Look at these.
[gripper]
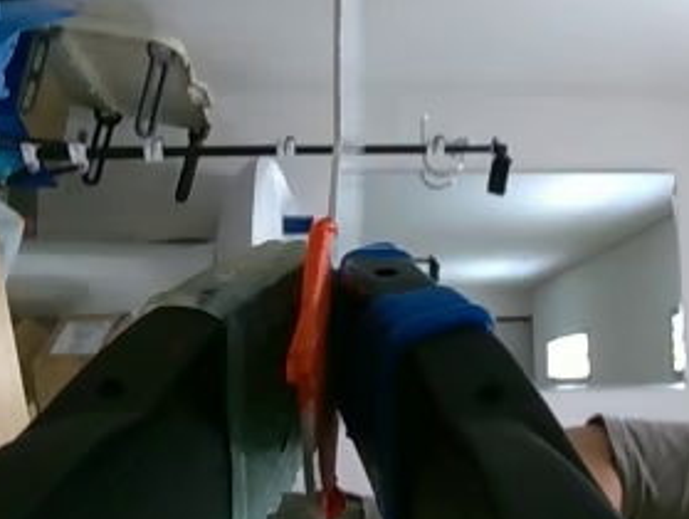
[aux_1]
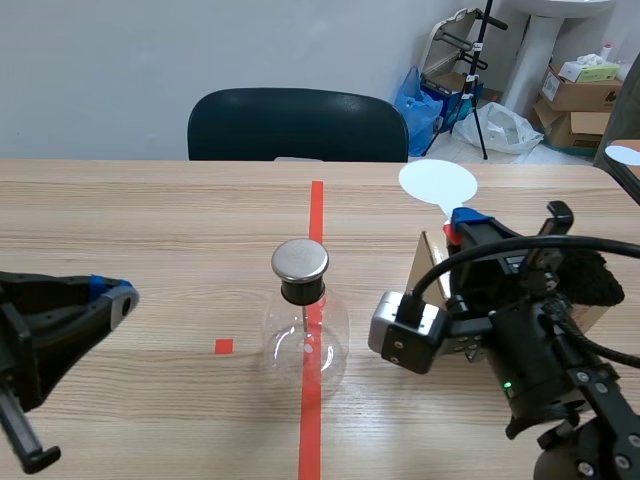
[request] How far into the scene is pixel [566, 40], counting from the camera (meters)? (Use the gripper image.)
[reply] 2.17 m
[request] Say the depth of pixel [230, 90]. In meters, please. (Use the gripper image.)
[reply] 2.51 m
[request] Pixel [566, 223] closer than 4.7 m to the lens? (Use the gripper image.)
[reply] yes
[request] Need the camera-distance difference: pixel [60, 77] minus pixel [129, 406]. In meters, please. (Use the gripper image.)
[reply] 2.15 m
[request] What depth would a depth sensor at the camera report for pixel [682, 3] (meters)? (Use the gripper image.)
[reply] 1.97 m
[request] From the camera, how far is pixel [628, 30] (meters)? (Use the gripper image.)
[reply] 2.11 m
